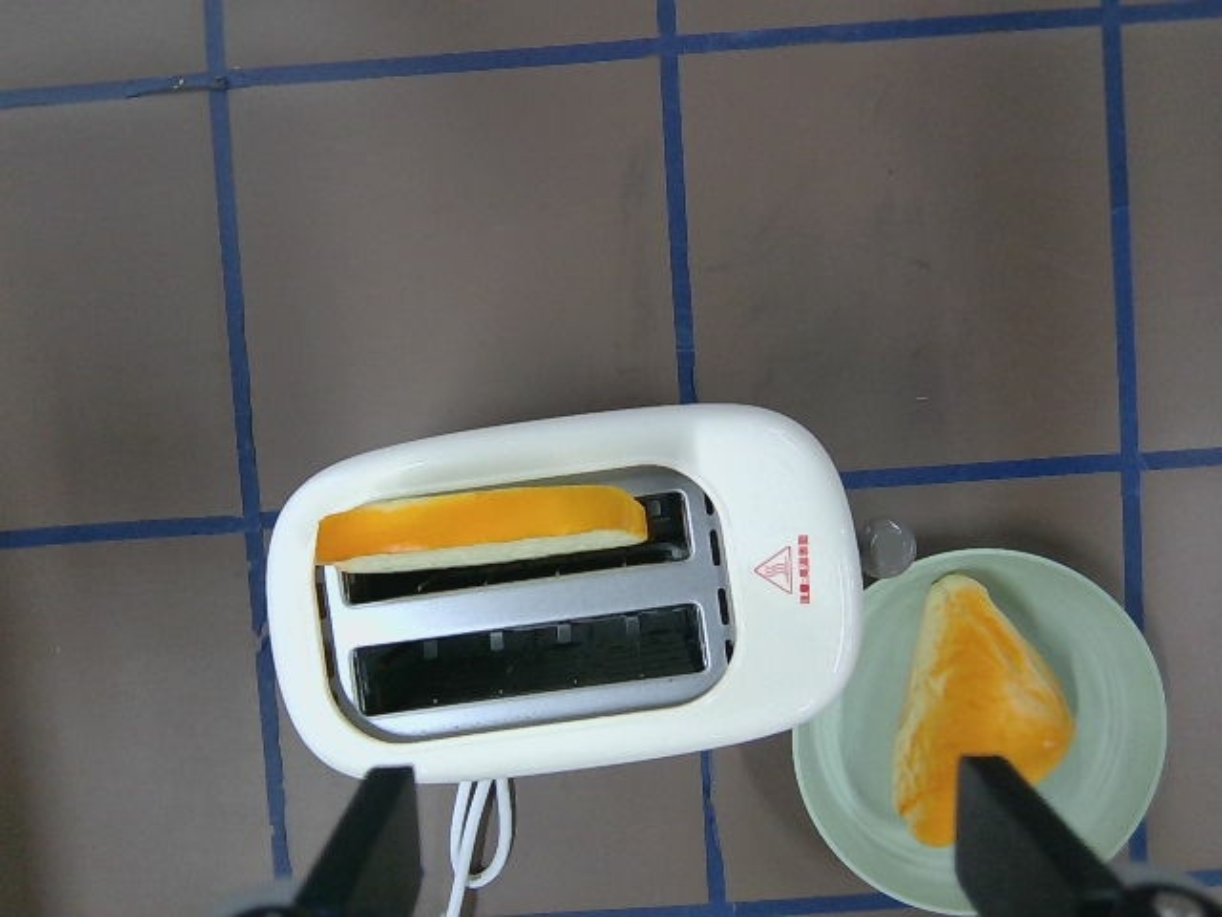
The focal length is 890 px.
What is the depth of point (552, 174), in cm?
47.9
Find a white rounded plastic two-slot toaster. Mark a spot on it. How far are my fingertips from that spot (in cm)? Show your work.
Where the fingertips would meet: pixel (680, 778), depth ≈ 16.0 cm
White rounded plastic two-slot toaster: pixel (707, 635), depth ≈ 32.8 cm
Forward = object depth - fingertip depth = 32.8 - 16.0 = 16.8 cm
Right of the fingertips ≈ 2.2 cm
Down from the fingertips ≈ 0.8 cm
Total distance = √(forward² + right² + down²) = √(16.8² + 2.2² + 0.8²) = 17.0 cm
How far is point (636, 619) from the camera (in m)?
0.356
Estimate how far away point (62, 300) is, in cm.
48.5
